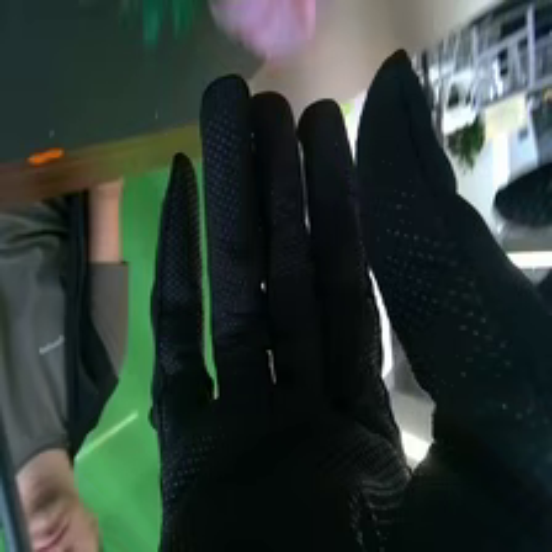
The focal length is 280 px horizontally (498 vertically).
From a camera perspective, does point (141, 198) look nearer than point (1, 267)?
No

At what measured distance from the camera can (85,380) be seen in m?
0.65

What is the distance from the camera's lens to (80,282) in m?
0.63

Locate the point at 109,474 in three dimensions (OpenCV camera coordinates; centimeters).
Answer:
(-64.6, 43.1, 105.5)

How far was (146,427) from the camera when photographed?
114.7 centimetres

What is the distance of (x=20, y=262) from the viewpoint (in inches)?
22.30

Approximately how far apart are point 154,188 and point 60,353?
2.096ft

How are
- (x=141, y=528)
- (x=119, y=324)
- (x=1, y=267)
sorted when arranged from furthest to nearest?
(x=141, y=528) > (x=119, y=324) > (x=1, y=267)

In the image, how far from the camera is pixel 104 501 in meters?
1.04

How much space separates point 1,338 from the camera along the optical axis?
0.55m

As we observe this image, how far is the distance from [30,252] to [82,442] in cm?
28.6

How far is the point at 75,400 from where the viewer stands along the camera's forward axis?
0.65 meters

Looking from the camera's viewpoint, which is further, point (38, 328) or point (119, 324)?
point (119, 324)

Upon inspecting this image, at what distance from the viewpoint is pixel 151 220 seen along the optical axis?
1169mm

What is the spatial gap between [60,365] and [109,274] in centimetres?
15.3

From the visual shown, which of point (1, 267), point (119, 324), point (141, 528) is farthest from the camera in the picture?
point (141, 528)

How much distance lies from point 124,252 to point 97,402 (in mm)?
491

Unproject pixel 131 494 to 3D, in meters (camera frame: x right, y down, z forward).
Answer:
(-0.590, 0.497, 1.110)

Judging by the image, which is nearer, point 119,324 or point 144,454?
point 119,324

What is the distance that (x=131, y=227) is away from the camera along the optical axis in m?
1.11

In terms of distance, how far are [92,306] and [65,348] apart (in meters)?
0.07

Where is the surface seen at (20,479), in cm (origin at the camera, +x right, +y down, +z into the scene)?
(-55.7, 25.0, 59.9)

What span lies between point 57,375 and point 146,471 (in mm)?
628
